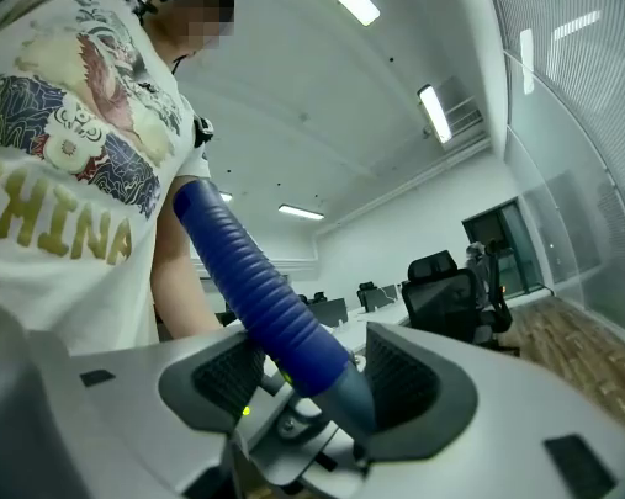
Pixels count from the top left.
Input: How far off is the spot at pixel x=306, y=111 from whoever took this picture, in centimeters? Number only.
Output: 246.4
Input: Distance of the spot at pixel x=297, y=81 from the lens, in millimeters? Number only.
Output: 1983
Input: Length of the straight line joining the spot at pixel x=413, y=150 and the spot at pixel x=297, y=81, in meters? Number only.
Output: 3.002
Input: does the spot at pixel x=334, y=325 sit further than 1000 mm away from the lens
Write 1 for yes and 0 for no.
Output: 1
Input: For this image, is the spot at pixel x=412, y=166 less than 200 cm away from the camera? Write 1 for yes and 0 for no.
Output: 0
